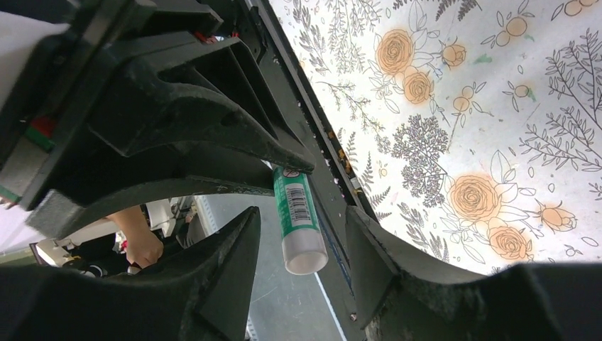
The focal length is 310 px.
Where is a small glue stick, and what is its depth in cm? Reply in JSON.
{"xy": [304, 248], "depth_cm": 13.5}
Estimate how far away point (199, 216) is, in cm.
85.5
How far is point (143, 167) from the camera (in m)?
0.111
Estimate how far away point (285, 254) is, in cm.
14.0
